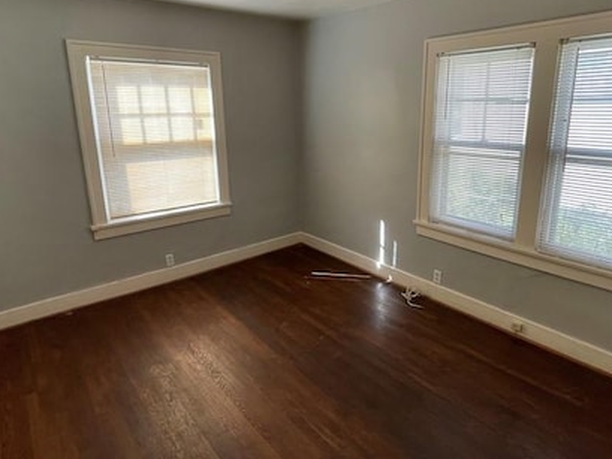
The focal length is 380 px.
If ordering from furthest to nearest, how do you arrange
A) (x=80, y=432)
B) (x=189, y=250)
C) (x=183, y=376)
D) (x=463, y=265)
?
(x=189, y=250)
(x=463, y=265)
(x=183, y=376)
(x=80, y=432)

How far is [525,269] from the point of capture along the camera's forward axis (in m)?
2.61

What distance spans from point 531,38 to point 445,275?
1.83 m

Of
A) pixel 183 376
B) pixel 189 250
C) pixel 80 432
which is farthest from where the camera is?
pixel 189 250

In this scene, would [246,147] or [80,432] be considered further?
[246,147]

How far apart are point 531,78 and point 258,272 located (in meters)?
2.84

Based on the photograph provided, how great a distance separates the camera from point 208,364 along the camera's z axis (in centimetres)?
260

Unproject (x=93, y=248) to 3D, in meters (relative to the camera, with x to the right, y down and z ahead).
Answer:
(-1.75, 0.14, 3.27)

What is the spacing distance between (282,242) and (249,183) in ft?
2.76

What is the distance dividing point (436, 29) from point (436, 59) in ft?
0.70

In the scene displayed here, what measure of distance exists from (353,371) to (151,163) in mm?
2399

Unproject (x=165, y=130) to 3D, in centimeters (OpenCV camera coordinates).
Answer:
(-125, -89, 339)

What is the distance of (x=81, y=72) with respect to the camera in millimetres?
2854

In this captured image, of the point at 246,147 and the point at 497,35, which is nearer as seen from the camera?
the point at 497,35

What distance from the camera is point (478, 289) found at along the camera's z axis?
9.65 ft

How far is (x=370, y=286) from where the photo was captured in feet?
11.7

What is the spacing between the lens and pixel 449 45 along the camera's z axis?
265 cm

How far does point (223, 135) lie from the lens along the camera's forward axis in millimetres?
3707

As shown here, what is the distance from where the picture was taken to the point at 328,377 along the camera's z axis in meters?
2.44

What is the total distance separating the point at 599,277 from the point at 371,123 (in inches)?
80.7

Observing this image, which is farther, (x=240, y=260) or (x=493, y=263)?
(x=240, y=260)

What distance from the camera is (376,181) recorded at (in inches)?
139

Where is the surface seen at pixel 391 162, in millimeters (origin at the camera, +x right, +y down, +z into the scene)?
(758, -610, 3334)
